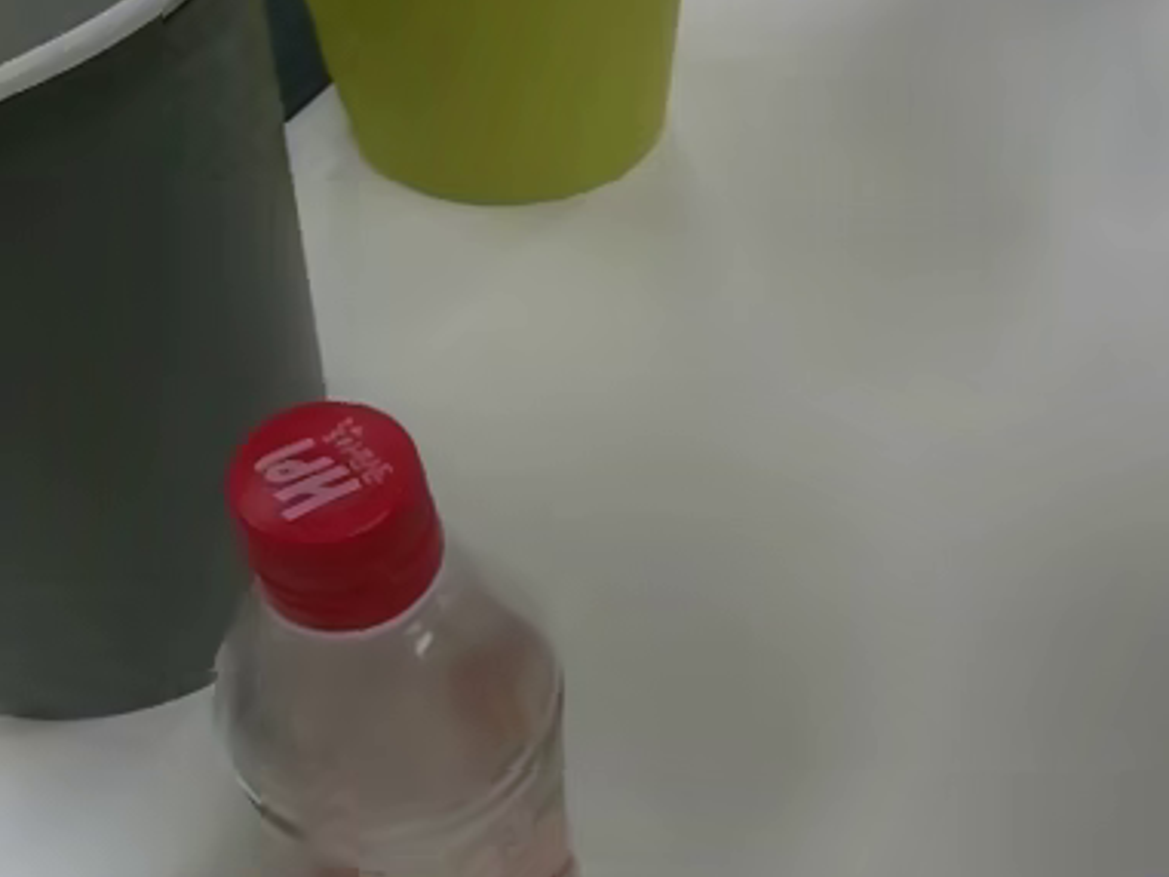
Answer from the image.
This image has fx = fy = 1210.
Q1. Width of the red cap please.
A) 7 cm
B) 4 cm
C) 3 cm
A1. C) 3 cm

